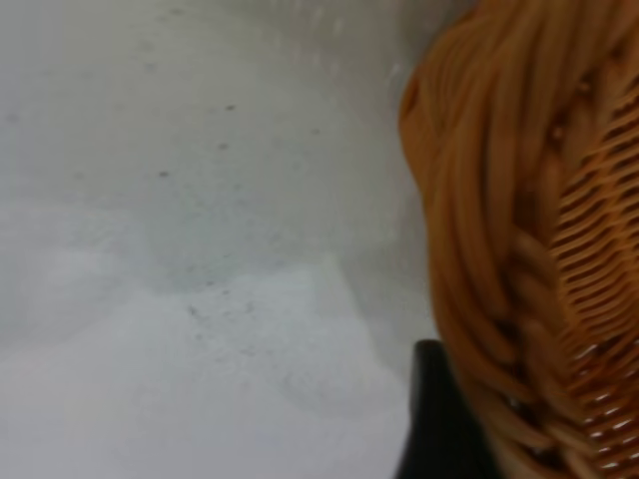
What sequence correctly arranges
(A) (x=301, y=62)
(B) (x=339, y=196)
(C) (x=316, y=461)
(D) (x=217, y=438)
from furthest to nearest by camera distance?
(C) (x=316, y=461)
(D) (x=217, y=438)
(B) (x=339, y=196)
(A) (x=301, y=62)

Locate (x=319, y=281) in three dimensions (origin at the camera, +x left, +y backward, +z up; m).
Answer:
(0.002, -0.192, -0.011)

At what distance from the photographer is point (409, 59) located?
0.552 ft

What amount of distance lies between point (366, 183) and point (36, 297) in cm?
9.7

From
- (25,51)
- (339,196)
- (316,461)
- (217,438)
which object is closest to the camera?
(25,51)

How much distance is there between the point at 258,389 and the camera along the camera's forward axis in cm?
20.4

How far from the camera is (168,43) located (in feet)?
0.482

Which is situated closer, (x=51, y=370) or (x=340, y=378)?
(x=51, y=370)

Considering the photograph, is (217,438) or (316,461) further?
(316,461)

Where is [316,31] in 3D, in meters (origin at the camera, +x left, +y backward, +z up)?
(0.003, -0.157, 0.055)

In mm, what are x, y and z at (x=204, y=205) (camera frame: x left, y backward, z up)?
(34, -168, 12)

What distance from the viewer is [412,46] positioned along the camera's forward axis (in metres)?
0.167

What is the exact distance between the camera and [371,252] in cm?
19.4

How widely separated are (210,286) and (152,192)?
0.034 m

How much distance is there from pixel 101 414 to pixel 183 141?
9.0 centimetres

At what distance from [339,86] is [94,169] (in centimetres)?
6.7

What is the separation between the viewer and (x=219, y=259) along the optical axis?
17.7 cm

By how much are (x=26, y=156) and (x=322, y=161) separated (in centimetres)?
7.5

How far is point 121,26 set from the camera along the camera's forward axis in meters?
0.142

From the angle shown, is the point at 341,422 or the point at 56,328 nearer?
the point at 56,328

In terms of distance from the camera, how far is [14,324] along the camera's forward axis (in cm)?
16.7

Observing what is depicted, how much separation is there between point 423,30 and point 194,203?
78 millimetres

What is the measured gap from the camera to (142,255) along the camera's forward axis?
6.66 inches
